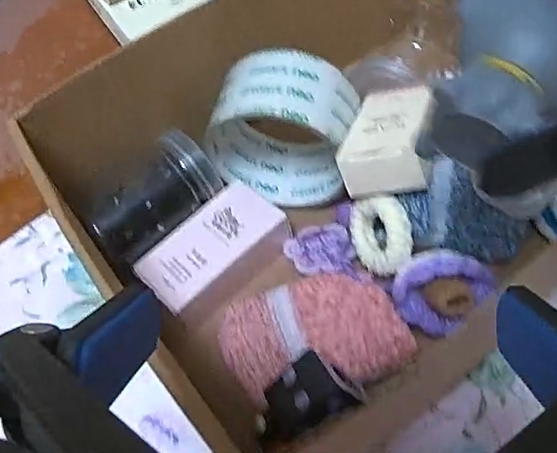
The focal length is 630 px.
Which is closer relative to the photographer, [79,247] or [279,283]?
[79,247]

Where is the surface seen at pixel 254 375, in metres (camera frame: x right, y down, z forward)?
(-0.012, 0.069, 0.284)

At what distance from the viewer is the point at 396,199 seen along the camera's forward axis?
31.1cm

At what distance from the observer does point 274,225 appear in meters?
0.33

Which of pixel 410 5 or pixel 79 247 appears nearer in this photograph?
pixel 79 247

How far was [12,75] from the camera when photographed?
486 mm

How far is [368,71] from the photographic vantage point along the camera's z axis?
1.176 ft

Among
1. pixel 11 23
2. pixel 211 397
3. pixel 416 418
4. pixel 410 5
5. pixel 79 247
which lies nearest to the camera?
pixel 79 247

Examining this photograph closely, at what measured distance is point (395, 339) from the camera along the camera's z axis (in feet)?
0.92

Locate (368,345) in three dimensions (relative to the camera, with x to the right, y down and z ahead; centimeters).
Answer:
(4.0, 5.4, 28.0)

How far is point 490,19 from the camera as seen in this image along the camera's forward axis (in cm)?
18.7

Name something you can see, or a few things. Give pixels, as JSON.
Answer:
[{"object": "tape roll", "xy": [285, 127]}]

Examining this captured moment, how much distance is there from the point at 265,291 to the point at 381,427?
0.412 ft

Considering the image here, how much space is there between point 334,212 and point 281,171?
0.138ft

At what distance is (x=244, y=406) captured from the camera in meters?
0.30

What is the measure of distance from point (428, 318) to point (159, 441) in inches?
5.79

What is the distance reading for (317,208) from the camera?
1.210ft

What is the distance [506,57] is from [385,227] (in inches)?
5.77
